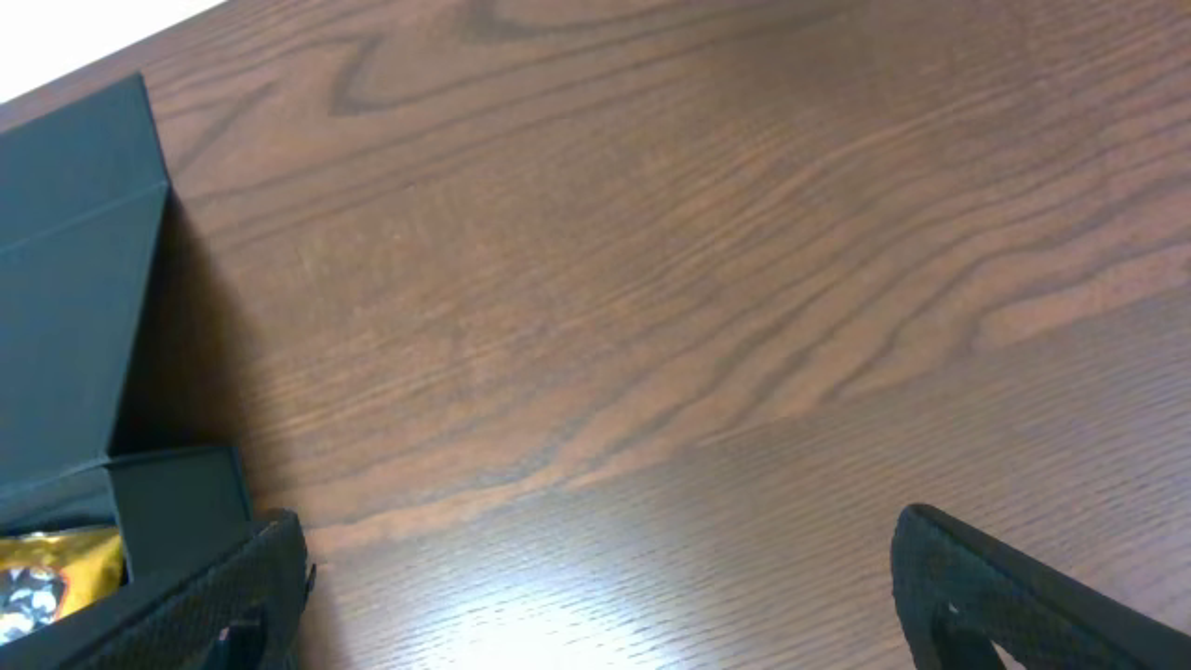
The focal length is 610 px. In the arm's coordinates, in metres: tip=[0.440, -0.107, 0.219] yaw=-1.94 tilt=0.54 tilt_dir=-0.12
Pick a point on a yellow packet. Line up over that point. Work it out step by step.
Yellow packet: pixel (60, 566)
Where the gripper would land: (654, 439)
Gap right in the picture ≈ -0.326 m
Gap up in the picture ≈ -0.075 m
Picture right, in the arm's axes = (cos(yaw), sin(yaw)) = (cos(-1.94), sin(-1.94)) = (-0.361, -0.933)
Picture up, in the arm's axes = (-sin(yaw), cos(yaw)) = (0.933, -0.361)
Move = gap right × picture right + gap up × picture up = -0.326 × (-0.361, -0.933) + (-0.075) × (0.933, -0.361) = (0.048, 0.331) m
Goal = tip + move = (0.440, -0.107) + (0.048, 0.331) = (0.488, 0.224) m
Distance to move = √(0.048² + 0.331²) = 0.334 m
Already lined up (within 0.02 m)? 0.334 ≥ 0.02, so no
